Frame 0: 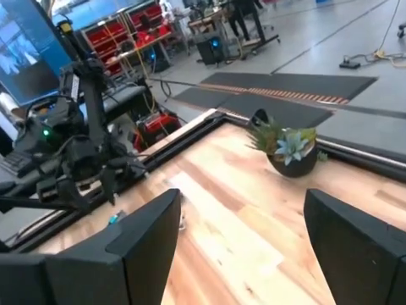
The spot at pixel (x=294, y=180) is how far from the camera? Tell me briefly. It's about 558 millimetres away.
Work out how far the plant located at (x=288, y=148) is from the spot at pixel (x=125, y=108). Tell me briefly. It comes to 929 millimetres.
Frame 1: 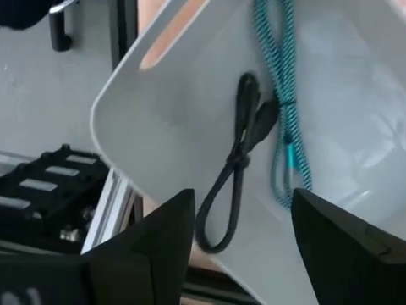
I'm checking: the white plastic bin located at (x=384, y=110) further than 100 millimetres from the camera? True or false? true
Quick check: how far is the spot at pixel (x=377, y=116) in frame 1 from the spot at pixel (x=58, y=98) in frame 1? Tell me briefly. 1225 millimetres or so.
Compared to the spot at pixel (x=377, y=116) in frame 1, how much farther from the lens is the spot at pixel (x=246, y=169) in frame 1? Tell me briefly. It's 33 millimetres deeper.
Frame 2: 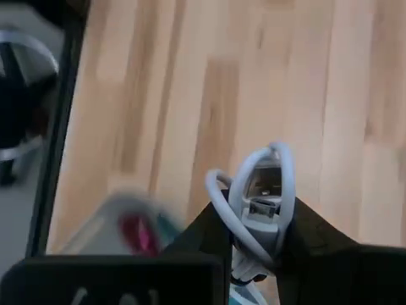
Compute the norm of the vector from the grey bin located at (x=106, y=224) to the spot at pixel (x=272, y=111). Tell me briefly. Roughly 214 millimetres.
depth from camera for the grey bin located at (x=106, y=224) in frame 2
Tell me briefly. Roughly 291 millimetres.
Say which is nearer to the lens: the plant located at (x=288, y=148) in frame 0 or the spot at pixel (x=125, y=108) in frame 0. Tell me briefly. Pretty sure it's the plant located at (x=288, y=148) in frame 0.
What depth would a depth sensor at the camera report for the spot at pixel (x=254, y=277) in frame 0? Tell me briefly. About 416 millimetres.
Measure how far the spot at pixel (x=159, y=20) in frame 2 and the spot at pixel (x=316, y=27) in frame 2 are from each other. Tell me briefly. The distance is about 179 millimetres.
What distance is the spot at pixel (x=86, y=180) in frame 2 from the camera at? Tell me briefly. Somewhere near 297 millimetres.
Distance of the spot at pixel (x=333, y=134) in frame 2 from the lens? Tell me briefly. Its depth is about 286 millimetres.
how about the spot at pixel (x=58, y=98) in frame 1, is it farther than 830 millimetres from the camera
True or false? true
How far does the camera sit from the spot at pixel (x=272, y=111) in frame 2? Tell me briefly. About 293 millimetres.
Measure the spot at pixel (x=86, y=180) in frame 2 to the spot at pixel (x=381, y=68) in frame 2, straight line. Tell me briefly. Close to 347 millimetres.
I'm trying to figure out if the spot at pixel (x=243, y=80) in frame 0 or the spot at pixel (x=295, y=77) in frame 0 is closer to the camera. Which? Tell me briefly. It looks like the spot at pixel (x=295, y=77) in frame 0 is nearer.
